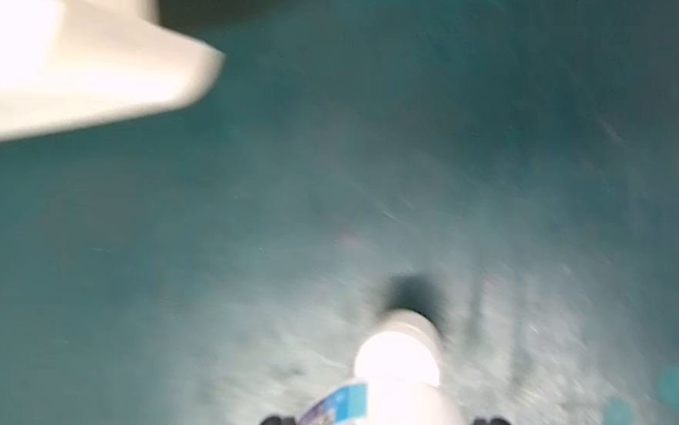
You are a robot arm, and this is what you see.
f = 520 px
The point at [322, 87] lies at roughly 10.2 inches from the camera.
Of the pair the point at [477, 169] and the point at [15, 55], the one farther out is the point at [477, 169].
In camera coordinates, the point at [495, 290] has a depth of 9.7 inches.
